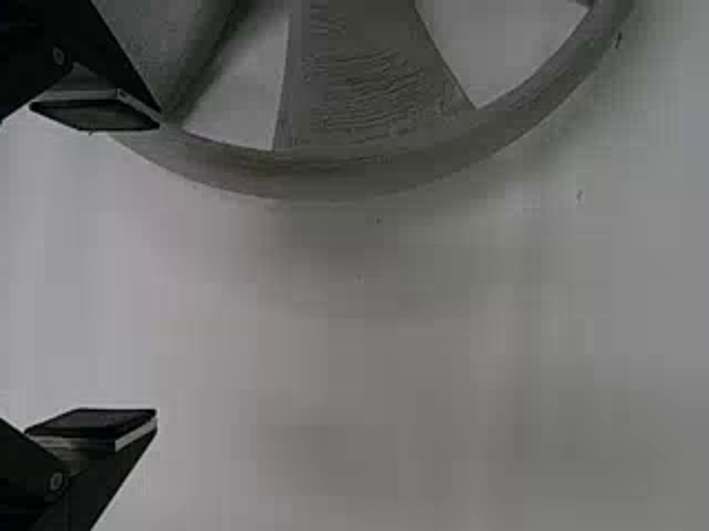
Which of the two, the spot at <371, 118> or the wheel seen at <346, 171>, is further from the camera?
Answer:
spot at <371, 118>
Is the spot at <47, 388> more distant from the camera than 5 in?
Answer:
yep
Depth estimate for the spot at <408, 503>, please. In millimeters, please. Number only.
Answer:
212
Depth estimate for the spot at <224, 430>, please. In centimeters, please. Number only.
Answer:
22.1
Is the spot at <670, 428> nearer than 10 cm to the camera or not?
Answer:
nope
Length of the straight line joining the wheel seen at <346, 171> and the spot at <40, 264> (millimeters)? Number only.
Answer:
160
